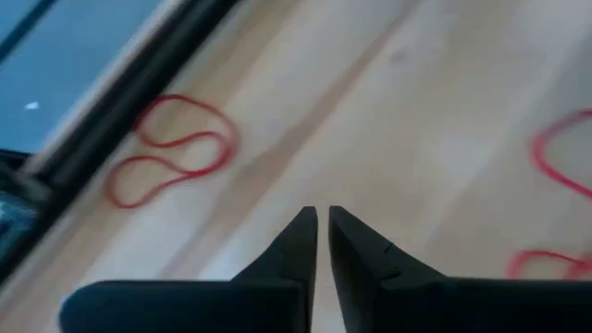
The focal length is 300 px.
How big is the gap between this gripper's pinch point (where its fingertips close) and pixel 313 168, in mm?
71

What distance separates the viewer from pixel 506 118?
0.558 feet

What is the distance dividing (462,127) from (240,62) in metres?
0.141

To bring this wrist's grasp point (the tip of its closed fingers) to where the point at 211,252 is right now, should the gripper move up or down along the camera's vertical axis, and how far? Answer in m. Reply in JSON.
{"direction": "down", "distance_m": 0.030}

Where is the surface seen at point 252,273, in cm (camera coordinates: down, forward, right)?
(2.1, 6.0, -0.9)

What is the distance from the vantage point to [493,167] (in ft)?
0.549

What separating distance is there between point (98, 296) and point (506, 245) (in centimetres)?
18.8

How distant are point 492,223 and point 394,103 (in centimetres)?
8.6

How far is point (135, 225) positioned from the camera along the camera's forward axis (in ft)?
0.609

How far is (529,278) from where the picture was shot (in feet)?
0.516

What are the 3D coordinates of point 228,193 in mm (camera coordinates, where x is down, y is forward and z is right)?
(15, 182, -42)

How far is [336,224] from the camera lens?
8.9 centimetres

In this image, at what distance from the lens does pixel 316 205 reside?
0.175 metres

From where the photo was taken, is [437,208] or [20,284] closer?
[437,208]

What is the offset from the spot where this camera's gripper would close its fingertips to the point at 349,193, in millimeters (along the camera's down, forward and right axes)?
(-5, 65, 20)

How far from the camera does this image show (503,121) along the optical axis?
17.0 centimetres

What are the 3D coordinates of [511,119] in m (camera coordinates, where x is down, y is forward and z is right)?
(-0.028, 0.170, 0.122)

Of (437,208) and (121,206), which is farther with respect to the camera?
(121,206)

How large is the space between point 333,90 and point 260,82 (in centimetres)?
4.6

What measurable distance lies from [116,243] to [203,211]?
6.0 cm

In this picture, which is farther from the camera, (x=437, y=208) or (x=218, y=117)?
(x=218, y=117)

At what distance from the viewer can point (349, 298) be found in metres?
0.079

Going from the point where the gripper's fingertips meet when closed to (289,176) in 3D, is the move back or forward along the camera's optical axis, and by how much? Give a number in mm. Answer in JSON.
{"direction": "forward", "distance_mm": 70}

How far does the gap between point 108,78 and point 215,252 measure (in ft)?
0.409

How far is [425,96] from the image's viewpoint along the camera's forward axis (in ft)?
0.580
